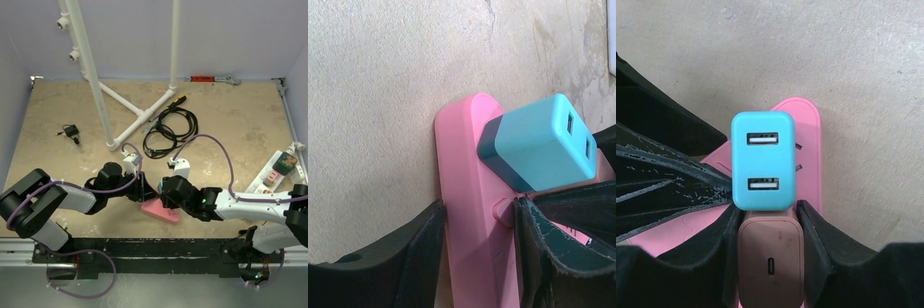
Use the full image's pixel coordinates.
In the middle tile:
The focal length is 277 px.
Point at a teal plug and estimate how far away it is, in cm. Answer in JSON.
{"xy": [540, 141], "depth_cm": 11.4}
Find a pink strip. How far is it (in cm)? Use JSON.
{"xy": [470, 192], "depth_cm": 13.6}
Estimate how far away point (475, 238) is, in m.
0.134
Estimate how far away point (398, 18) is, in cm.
15.0
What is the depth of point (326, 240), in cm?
12.0
